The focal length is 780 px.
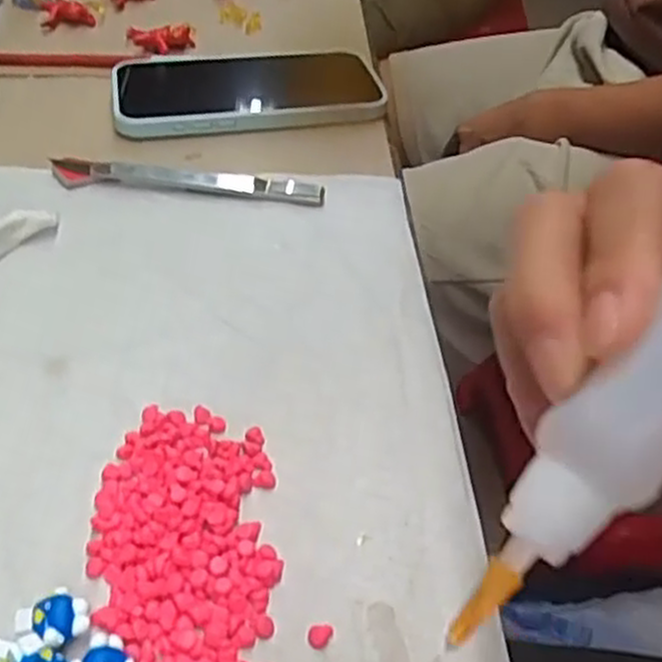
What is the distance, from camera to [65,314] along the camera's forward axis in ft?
1.092

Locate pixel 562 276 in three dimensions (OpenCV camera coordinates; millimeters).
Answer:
(48, -12, 167)

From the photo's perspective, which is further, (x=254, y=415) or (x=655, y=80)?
(x=655, y=80)

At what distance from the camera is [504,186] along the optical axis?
2.222 feet

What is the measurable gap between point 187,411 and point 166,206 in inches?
5.64

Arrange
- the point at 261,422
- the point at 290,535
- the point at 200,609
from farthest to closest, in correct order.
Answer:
the point at 261,422 → the point at 290,535 → the point at 200,609

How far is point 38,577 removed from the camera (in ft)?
0.812

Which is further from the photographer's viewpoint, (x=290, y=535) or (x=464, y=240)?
(x=464, y=240)

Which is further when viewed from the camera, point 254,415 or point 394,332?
point 394,332

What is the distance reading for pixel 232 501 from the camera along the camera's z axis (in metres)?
0.267

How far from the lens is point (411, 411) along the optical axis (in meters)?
0.301

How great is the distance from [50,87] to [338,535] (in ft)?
1.202

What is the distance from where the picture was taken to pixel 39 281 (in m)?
0.348

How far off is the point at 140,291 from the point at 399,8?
84.9 cm

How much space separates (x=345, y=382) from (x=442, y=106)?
603mm

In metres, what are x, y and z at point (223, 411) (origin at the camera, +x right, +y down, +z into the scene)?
(-0.041, 0.030, 0.297)

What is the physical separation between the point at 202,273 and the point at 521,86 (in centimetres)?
58.7

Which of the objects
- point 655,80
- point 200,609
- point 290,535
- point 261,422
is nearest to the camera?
point 200,609

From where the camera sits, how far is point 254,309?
0.343m

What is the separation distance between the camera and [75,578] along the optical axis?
0.249 meters

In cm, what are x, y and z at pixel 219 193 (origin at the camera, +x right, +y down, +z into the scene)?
(-5.9, -7.2, 40.4)

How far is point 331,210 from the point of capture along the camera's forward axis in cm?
39.9

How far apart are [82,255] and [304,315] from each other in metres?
0.113
